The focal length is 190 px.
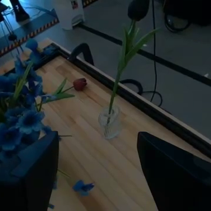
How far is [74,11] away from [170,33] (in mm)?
1269

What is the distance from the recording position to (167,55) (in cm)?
200.7

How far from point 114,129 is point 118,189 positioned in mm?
142

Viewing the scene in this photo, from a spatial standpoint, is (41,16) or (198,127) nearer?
(198,127)

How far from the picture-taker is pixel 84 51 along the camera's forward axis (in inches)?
29.52

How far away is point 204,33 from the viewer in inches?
84.21

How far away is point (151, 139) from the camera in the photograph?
0.097m

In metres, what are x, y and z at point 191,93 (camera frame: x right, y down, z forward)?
(0.695, -0.098, 1.661)

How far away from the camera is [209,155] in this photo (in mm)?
444

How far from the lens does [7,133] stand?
223mm

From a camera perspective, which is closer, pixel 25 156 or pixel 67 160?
pixel 25 156

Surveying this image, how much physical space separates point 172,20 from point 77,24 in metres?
1.233

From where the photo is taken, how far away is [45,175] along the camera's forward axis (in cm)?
7.7

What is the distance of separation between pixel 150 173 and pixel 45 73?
70.6 centimetres

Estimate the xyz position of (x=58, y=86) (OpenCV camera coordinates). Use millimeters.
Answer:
(-169, -66, 666)

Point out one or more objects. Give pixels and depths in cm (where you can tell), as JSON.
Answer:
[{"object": "clear vase", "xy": [111, 122]}, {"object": "small blue blossom", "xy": [83, 187], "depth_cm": 43.5}]

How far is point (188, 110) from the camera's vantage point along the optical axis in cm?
156.0

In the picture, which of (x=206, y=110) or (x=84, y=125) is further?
(x=206, y=110)
